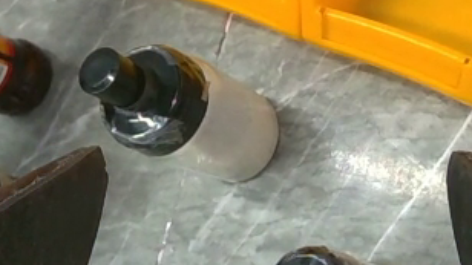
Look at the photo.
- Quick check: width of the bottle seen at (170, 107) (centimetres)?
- Roughly 5.4 cm.
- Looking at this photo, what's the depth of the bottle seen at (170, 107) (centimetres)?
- Roughly 31.2 cm.
